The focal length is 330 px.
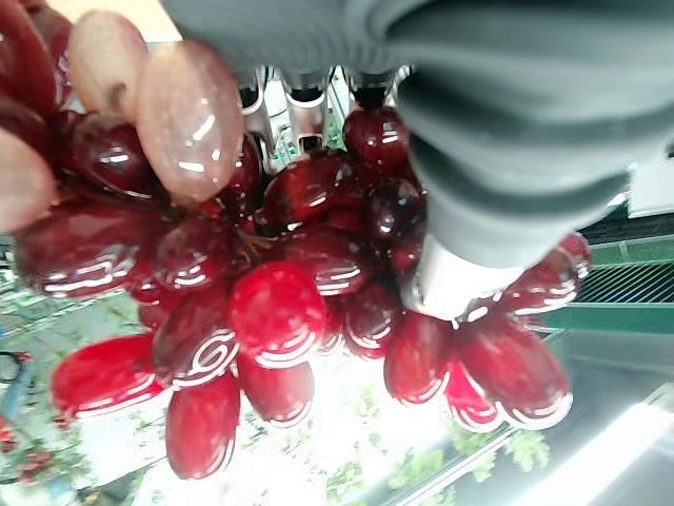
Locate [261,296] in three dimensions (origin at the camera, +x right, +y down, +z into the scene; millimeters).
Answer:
(-22, 6, 90)

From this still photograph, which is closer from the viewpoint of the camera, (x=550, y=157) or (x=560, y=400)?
(x=550, y=157)

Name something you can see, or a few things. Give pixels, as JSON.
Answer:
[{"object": "grapes", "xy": [273, 306]}]

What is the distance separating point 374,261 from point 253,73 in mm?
67

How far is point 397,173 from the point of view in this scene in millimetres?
126

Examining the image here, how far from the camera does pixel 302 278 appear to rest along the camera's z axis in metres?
0.095

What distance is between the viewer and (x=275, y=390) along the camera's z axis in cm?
11.0

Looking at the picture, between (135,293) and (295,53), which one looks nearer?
(295,53)

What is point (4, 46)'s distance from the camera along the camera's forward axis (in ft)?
0.268

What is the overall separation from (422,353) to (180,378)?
0.241ft

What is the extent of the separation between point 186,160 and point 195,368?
5.6cm

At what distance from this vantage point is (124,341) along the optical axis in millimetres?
110

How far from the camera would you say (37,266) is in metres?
0.084

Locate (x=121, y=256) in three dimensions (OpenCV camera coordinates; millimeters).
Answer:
(-61, -5, 92)

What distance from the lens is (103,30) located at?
9.4cm

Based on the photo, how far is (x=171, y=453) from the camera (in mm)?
106

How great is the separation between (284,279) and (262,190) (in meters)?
0.052

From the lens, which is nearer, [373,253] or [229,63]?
[229,63]
